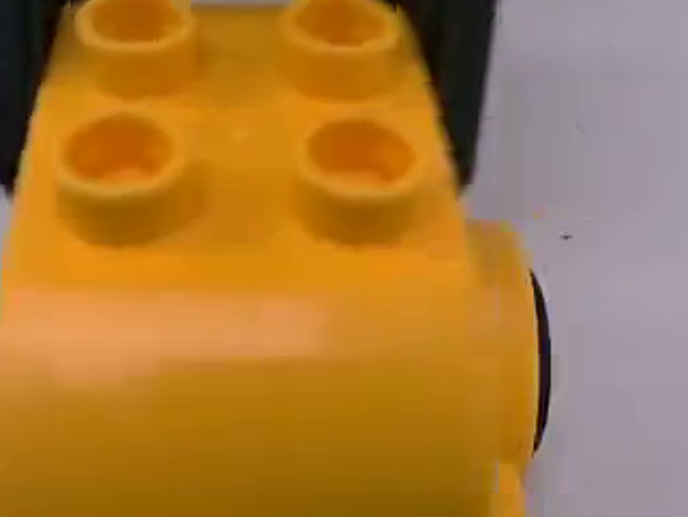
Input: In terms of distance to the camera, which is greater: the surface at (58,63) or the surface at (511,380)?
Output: Looks like the surface at (511,380).
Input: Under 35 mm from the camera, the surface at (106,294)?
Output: No.
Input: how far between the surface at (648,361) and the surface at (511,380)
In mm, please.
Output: 49 mm or so.
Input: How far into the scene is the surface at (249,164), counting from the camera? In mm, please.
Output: The camera is 61 mm from the surface at (249,164).
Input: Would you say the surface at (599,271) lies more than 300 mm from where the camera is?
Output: No.
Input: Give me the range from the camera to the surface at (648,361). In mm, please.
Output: Looks like 134 mm.
